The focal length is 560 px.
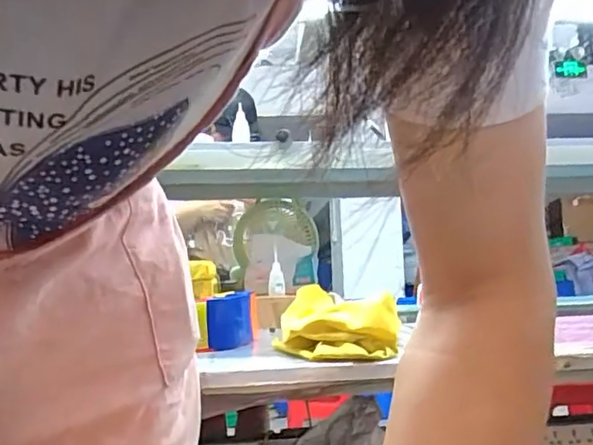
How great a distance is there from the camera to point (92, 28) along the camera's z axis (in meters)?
0.171

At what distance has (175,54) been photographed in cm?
18.9

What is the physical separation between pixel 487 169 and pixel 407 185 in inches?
1.55

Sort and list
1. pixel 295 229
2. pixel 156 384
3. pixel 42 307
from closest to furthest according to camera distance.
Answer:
1. pixel 42 307
2. pixel 156 384
3. pixel 295 229

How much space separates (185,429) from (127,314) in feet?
0.375

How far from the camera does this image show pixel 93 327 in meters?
0.366

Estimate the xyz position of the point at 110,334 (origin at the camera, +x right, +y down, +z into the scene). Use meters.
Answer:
(-0.124, 0.074, 0.372)

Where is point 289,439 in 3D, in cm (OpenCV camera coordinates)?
(-1.3, 42.5, 109.5)

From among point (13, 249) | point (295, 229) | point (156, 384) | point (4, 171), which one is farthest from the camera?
point (295, 229)

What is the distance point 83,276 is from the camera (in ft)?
1.216

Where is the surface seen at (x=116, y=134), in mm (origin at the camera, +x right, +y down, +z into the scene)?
(-65, -32, 201)

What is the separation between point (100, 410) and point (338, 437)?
726mm

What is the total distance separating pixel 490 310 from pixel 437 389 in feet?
0.150

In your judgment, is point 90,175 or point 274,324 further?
point 274,324

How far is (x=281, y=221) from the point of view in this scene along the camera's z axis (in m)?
1.202

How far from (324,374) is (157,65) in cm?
44.9

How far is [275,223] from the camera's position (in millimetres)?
1166

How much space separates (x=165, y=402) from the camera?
0.403m

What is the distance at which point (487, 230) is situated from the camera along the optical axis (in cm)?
25.7

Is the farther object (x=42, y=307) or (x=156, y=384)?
(x=156, y=384)

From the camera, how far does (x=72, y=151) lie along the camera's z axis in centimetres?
19.6

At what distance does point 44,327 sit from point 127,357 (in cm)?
5.8

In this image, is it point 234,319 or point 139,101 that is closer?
point 139,101
